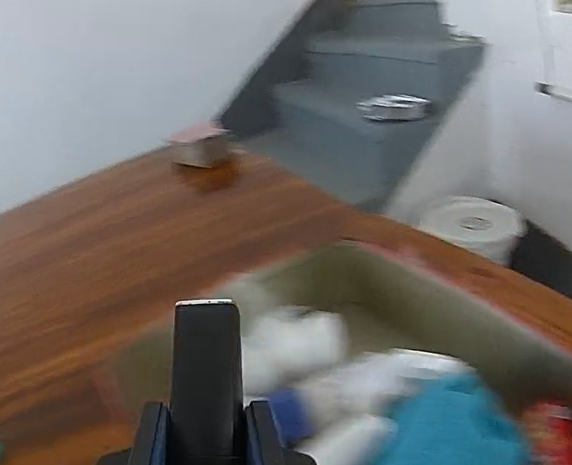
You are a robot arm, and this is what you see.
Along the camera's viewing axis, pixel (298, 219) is forty-eight centimetres out.
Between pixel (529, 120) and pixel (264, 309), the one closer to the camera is pixel (264, 309).
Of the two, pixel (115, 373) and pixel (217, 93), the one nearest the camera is pixel (115, 373).
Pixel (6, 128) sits one hundred sixty-five centimetres from the camera.
